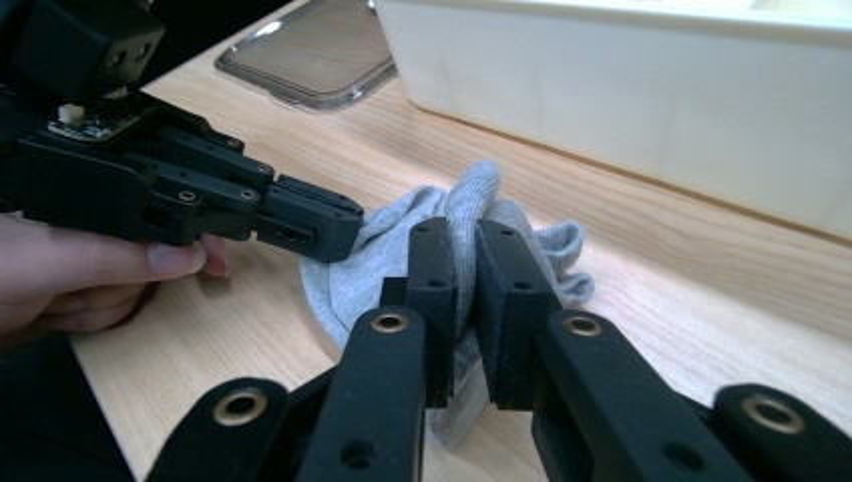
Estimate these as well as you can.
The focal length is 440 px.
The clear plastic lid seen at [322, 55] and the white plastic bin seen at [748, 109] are 312 millimeters apart.
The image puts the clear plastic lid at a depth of 362 millimeters.
